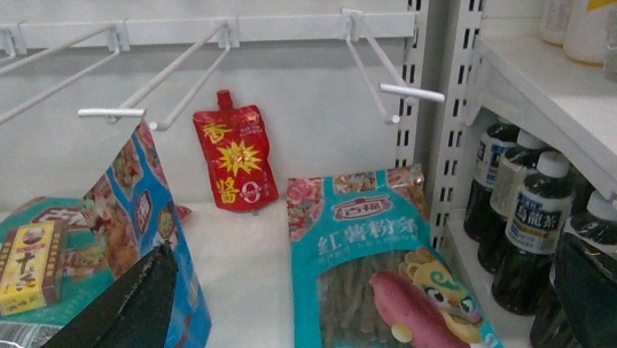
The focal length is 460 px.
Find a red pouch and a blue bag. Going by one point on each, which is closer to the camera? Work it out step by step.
Red pouch: at (235, 156), depth ≈ 64.3 cm
Blue bag: at (186, 301), depth ≈ 44.2 cm
Compare the depths: 44.2 < 64.3
Answer: blue bag
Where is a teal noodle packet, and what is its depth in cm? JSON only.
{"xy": [398, 309], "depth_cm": 44.5}
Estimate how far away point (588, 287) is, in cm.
8.9
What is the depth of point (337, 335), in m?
0.44
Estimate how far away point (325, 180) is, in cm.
68.2
